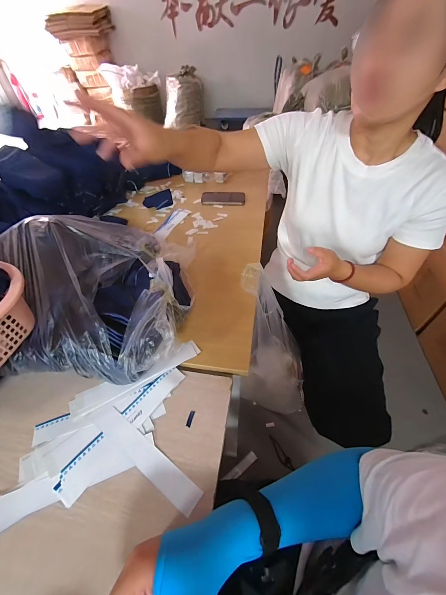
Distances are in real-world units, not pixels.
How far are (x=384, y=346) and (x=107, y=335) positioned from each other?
1378 millimetres

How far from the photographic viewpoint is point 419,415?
113.7 centimetres

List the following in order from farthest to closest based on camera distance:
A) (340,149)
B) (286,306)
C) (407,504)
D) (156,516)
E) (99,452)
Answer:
(286,306), (340,149), (99,452), (156,516), (407,504)

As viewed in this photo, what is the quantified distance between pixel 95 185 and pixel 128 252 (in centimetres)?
35.2

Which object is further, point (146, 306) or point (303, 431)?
point (303, 431)

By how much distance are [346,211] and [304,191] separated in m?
0.108

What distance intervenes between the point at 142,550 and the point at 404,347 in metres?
1.463

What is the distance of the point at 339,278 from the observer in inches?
22.98

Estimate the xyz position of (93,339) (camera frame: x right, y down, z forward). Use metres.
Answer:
(-0.218, 0.071, 0.434)

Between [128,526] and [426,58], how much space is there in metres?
0.812

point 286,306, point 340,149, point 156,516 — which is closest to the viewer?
point 156,516

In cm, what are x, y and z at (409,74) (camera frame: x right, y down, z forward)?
(30.2, -36.0, 41.5)

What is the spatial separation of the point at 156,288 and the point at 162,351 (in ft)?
0.395

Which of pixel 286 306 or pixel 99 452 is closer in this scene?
pixel 99 452

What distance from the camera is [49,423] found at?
435 millimetres

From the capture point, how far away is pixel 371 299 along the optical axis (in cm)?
74.6

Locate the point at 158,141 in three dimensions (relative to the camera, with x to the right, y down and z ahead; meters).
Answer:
(-0.095, -0.233, 0.382)

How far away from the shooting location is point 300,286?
0.727m

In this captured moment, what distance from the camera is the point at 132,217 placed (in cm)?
86.0

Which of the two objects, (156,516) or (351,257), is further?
(351,257)

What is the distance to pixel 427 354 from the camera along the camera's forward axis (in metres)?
1.275

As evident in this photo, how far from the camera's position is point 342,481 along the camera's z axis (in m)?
0.372

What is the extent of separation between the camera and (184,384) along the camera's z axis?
0.464 meters
